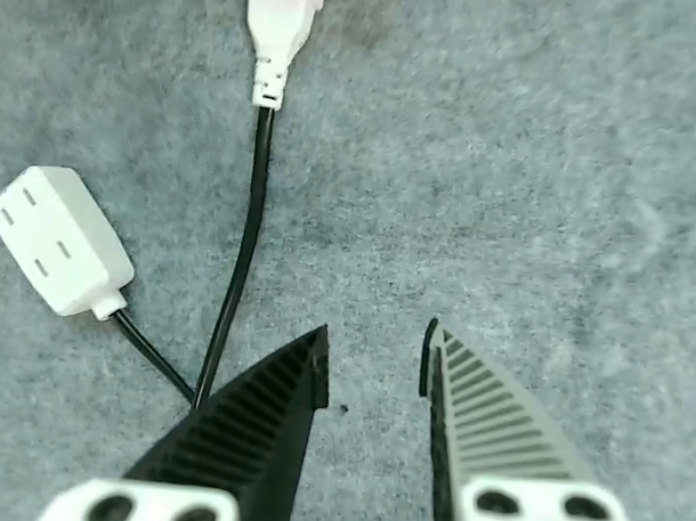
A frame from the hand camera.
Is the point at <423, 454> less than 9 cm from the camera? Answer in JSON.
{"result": false}
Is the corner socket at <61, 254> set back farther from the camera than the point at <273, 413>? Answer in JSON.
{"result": true}
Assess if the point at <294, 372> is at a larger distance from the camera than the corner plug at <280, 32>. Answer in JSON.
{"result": false}
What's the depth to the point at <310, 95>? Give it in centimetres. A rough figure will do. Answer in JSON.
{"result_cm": 16}
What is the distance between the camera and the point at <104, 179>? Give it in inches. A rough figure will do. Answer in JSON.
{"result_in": 7}
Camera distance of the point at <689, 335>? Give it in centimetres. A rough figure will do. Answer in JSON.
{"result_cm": 15}
